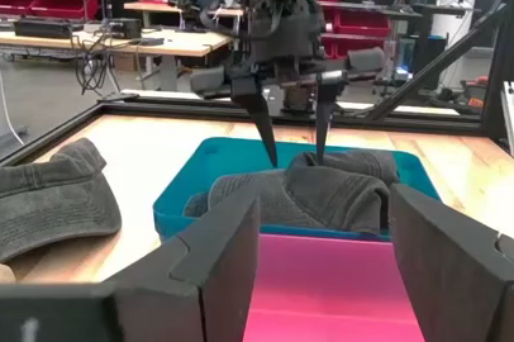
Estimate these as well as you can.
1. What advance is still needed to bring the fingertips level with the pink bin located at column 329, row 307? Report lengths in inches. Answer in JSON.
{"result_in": 6.9}
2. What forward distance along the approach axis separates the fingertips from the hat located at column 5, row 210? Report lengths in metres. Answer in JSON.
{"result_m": 0.229}
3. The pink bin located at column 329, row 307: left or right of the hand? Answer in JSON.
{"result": "right"}
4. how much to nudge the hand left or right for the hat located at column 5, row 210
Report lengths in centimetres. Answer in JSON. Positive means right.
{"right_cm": -27.2}
